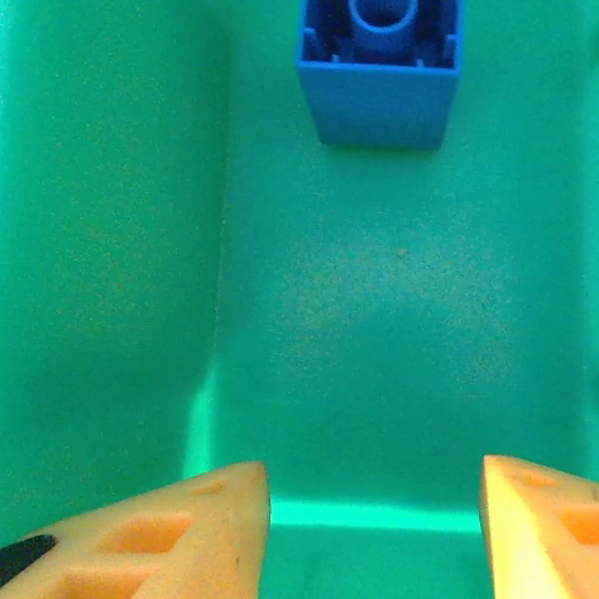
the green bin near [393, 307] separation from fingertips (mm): 52
